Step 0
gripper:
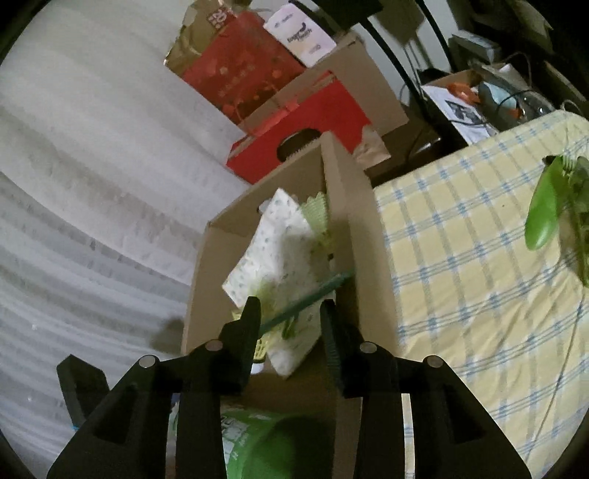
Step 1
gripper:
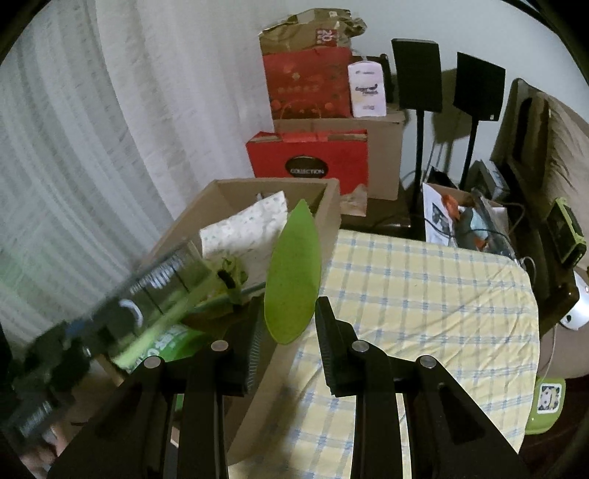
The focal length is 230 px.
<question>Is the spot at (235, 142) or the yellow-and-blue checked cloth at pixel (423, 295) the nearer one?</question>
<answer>the yellow-and-blue checked cloth at pixel (423, 295)</answer>
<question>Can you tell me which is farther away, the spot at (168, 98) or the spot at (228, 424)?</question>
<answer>the spot at (168, 98)</answer>
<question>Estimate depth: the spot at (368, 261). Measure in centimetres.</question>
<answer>32.3 centimeters</answer>
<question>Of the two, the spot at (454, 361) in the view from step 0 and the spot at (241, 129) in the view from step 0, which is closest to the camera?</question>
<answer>the spot at (454, 361) in the view from step 0</answer>
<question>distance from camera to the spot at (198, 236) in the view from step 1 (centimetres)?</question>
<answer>37.0 centimeters</answer>
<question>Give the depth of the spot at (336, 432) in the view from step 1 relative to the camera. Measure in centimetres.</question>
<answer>17.8 centimeters</answer>
